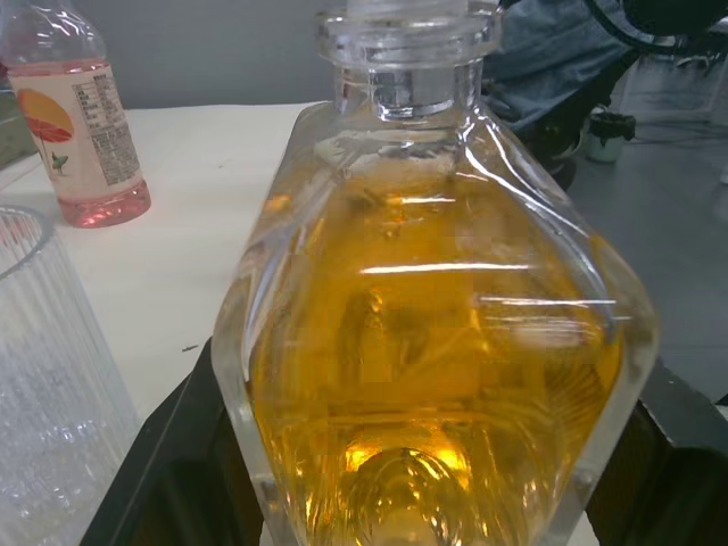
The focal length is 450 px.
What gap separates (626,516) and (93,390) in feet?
0.449

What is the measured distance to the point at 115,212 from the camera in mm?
322

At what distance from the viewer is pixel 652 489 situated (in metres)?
0.060

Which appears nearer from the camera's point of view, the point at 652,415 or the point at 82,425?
the point at 652,415

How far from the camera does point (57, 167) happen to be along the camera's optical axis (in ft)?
0.982

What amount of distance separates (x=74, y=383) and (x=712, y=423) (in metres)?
0.143

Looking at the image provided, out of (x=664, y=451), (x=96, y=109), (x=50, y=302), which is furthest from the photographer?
(x=96, y=109)

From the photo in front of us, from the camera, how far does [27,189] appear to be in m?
0.382

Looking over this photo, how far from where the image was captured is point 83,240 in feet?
1.010

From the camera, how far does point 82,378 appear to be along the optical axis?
0.127 m

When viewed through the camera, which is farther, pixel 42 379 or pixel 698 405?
pixel 42 379

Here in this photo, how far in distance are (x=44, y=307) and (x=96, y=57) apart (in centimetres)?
25.2

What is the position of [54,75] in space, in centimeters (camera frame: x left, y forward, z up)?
(19.2, 27.4, 12.2)

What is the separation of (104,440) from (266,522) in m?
0.100

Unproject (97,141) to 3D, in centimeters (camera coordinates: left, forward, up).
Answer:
(18.0, 30.0, 8.8)

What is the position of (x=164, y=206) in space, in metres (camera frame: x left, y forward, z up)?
(0.158, 0.354, 0.052)

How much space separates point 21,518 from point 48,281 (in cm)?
6.6

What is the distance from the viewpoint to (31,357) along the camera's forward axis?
0.109m

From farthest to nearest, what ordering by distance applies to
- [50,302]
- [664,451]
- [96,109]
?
1. [96,109]
2. [50,302]
3. [664,451]

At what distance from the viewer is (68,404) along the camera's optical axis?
12.3cm

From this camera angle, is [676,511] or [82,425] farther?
[82,425]

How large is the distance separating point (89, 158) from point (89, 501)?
24.3cm

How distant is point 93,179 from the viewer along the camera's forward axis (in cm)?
30.6
